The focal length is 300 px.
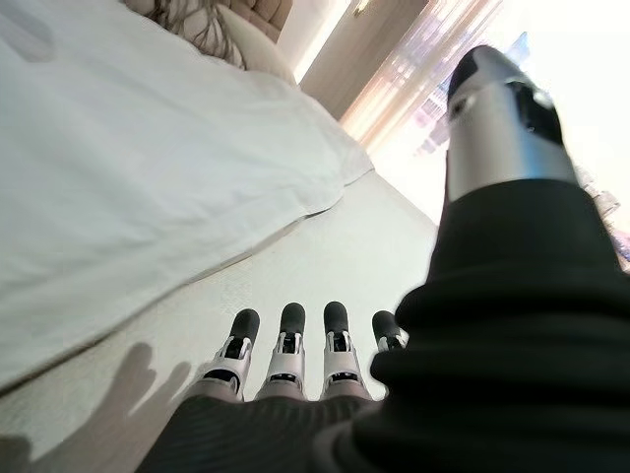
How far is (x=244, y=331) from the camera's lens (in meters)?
0.115

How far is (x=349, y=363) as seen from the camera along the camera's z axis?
102 millimetres

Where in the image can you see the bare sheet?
[326,255]

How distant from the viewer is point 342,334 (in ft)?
0.389

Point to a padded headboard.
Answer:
(260, 11)

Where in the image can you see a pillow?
[246,43]
